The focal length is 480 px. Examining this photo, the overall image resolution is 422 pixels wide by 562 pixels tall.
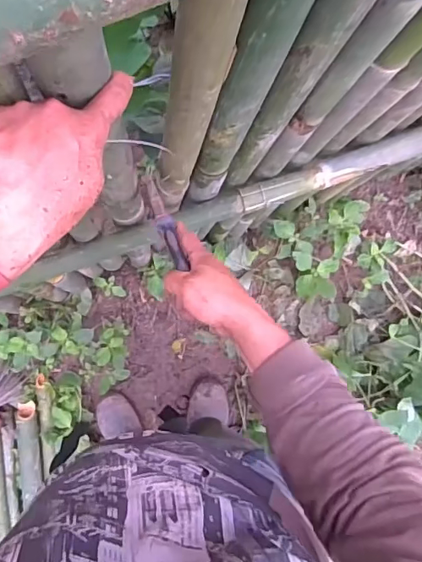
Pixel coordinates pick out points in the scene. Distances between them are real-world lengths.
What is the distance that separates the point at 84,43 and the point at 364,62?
300 mm

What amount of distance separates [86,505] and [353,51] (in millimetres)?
441

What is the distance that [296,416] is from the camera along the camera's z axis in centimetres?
45.8

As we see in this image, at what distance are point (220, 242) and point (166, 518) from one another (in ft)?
3.051

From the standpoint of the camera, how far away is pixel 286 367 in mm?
471

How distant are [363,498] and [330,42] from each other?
36.8 cm

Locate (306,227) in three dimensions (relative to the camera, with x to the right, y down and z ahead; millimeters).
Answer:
(225, -130, 1252)

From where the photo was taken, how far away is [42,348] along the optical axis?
1206mm

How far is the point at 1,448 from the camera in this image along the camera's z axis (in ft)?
4.091

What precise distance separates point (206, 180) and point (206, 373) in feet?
2.620

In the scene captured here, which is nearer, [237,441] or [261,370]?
[261,370]

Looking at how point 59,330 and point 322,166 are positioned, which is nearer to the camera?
point 322,166

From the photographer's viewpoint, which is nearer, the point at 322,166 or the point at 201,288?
the point at 201,288

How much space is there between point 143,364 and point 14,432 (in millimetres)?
403

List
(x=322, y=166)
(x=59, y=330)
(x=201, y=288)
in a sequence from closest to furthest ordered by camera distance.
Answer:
(x=201, y=288) → (x=322, y=166) → (x=59, y=330)

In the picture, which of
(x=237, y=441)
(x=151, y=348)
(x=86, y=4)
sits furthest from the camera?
(x=151, y=348)

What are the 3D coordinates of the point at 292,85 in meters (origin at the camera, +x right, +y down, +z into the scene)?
(0.071, -0.181, 0.468)

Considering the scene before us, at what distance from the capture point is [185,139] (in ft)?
1.608

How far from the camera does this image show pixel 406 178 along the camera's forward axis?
1314mm

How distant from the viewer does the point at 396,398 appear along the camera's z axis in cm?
131.1

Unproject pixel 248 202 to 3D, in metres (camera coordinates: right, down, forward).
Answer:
(0.050, -0.118, 0.750)

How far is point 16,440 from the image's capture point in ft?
4.122

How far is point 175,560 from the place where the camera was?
0.313m
